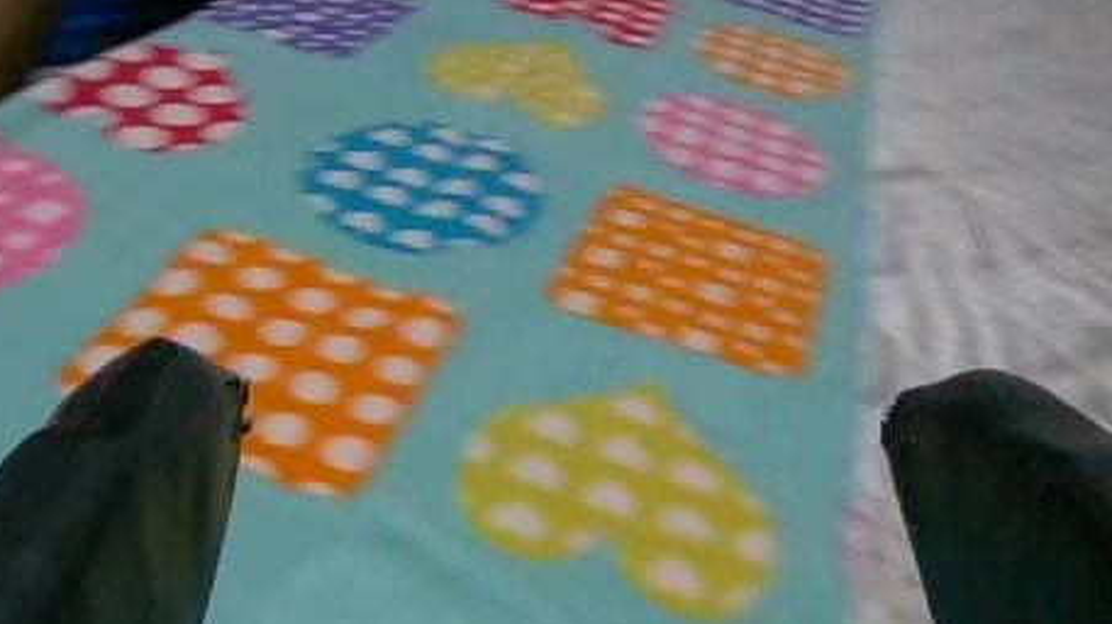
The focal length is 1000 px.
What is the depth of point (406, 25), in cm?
72.2
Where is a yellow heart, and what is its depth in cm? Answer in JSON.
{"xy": [618, 498], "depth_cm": 40.1}
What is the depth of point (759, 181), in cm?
63.8
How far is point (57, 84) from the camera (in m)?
0.56
